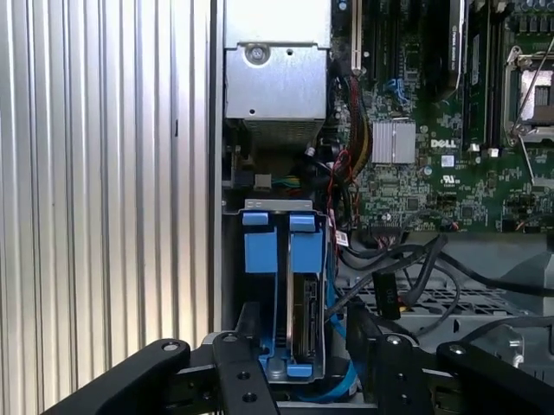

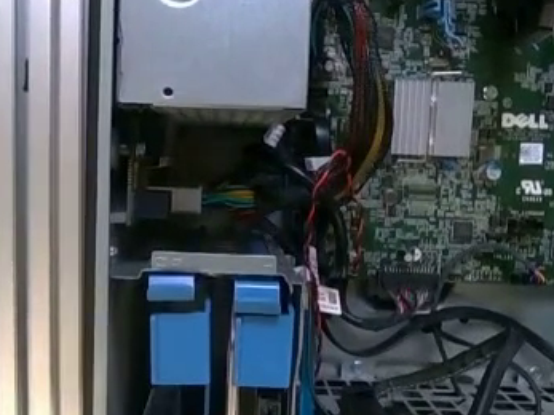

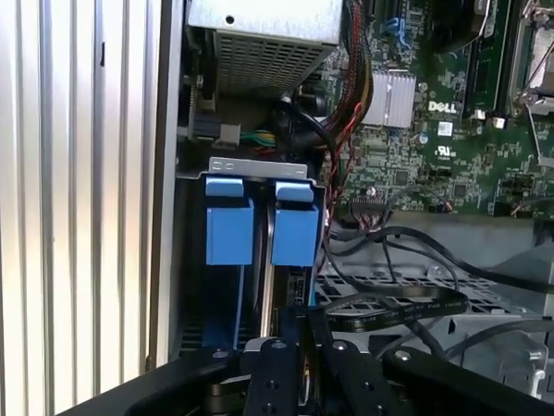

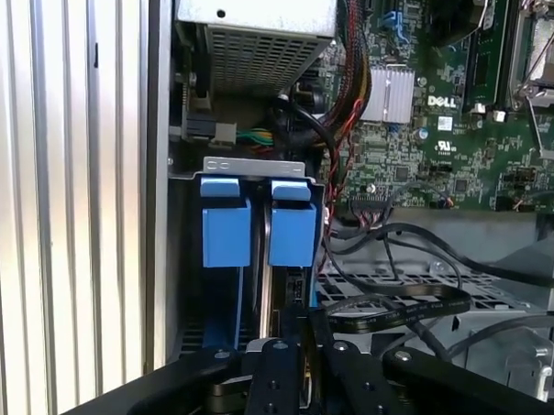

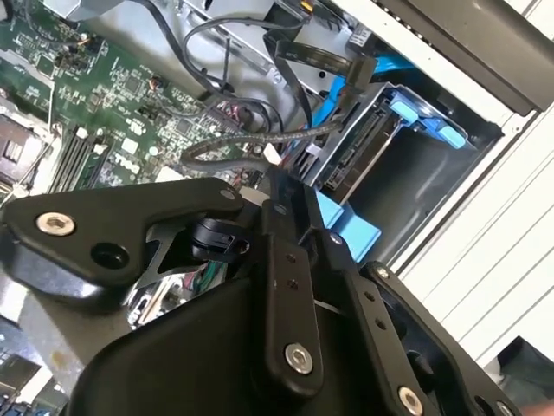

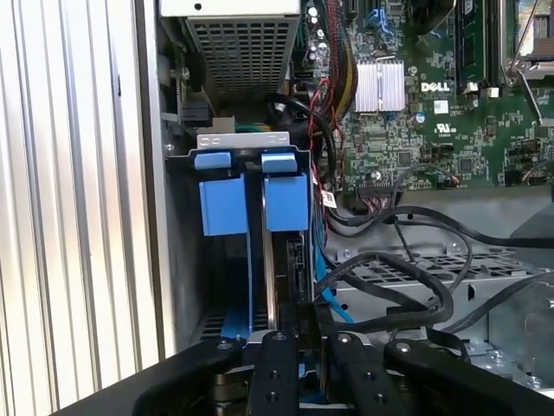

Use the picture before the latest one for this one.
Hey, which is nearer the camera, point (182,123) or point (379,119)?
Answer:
point (379,119)
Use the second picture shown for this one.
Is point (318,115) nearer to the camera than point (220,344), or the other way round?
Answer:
point (220,344)
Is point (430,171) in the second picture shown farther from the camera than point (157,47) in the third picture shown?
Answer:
yes
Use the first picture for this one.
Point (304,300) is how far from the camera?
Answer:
23.1 centimeters
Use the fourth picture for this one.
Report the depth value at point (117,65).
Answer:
28.7 centimeters
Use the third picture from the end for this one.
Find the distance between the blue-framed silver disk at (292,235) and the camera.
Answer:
16.3 centimeters
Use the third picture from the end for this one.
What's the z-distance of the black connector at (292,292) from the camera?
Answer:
17.3 centimeters
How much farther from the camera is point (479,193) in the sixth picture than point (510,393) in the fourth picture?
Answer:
24.6 centimeters
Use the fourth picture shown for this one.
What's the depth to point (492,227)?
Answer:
34.8 centimeters
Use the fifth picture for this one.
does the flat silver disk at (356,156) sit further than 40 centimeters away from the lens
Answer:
no
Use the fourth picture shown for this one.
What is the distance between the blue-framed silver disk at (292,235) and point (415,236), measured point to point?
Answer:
20.9 centimeters
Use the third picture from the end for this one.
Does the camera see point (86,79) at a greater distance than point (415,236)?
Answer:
no
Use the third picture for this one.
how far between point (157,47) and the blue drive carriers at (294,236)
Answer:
21.9 centimeters
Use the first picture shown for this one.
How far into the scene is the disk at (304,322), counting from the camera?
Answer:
23.3 centimeters
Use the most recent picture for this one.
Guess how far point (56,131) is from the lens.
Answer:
30.5 centimeters
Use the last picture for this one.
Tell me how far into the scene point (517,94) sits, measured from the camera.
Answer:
31.1 centimeters
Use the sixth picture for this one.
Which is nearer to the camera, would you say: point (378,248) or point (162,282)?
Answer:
point (162,282)
